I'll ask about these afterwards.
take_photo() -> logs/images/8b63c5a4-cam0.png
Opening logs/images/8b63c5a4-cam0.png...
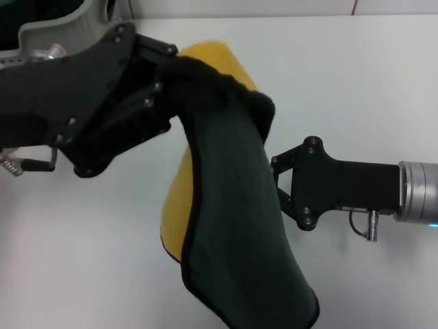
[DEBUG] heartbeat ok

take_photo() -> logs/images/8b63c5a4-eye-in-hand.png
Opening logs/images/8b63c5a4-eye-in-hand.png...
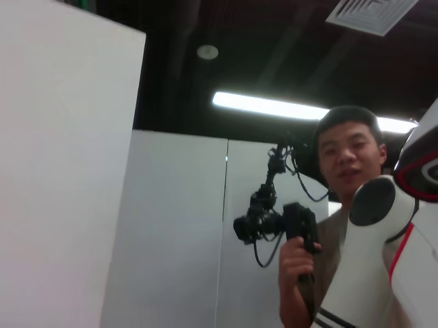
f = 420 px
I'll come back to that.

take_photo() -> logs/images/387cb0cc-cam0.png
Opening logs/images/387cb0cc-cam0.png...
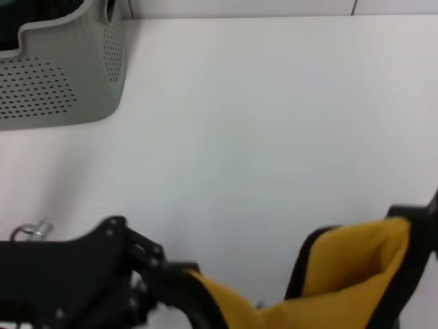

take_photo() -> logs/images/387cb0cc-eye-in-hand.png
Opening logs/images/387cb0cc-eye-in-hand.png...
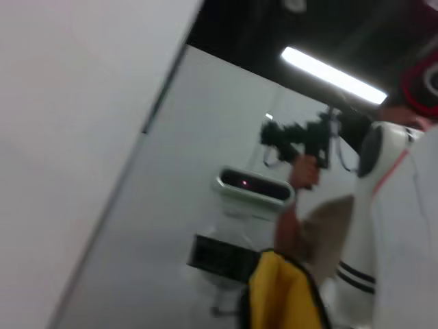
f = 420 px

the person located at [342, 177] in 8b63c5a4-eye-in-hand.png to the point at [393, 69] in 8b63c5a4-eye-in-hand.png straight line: 2.9 metres.
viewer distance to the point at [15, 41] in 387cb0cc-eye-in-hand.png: 0.8 metres.
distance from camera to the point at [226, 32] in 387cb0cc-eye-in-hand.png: 3.5 metres.
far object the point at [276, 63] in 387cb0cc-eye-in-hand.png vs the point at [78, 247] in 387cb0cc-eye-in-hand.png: The point at [276, 63] in 387cb0cc-eye-in-hand.png.
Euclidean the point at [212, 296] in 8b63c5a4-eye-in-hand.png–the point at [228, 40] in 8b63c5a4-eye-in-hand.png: 2.6 metres.
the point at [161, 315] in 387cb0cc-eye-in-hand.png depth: 1.3 metres.
